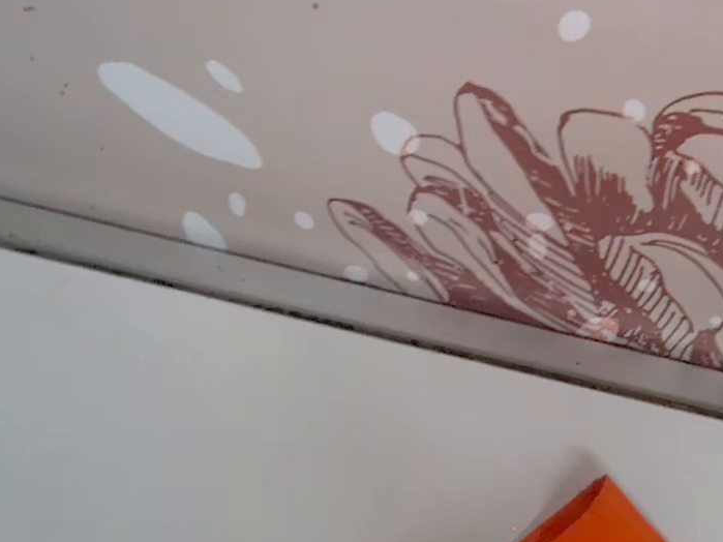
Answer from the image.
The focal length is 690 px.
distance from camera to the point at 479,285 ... 33.4 cm
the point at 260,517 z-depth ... 26.2 cm
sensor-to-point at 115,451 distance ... 28.2 cm
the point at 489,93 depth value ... 26.8 cm
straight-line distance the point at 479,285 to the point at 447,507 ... 11.0 cm
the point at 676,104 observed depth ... 24.5 cm
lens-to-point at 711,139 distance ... 24.9 cm
